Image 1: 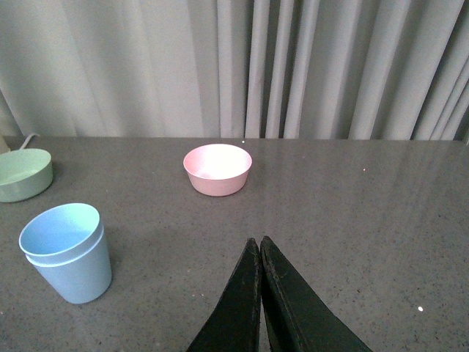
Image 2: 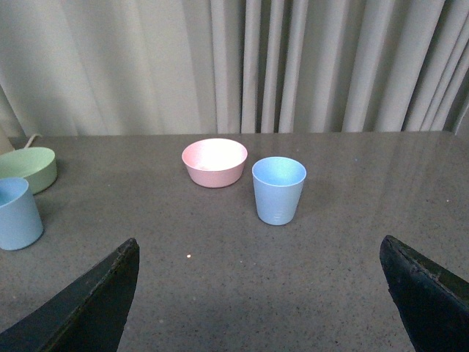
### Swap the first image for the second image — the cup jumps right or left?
right

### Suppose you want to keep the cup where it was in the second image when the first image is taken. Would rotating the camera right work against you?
yes

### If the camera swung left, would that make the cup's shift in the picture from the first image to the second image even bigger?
yes

